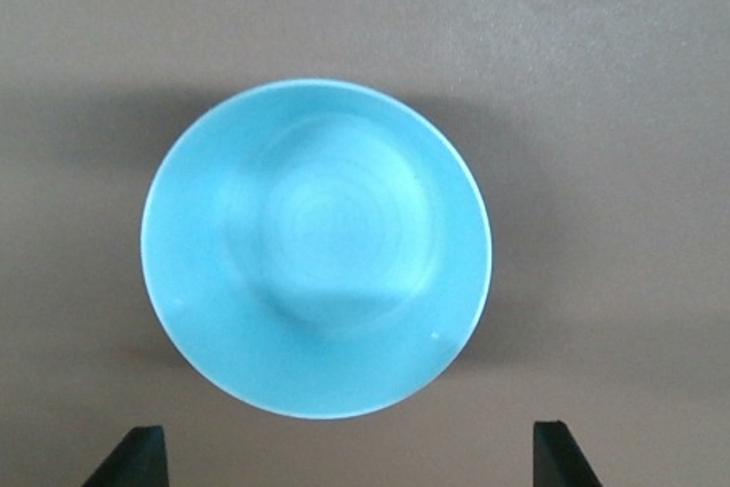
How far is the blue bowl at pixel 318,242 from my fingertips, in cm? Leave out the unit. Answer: 10.5
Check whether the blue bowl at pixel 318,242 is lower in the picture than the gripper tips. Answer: no
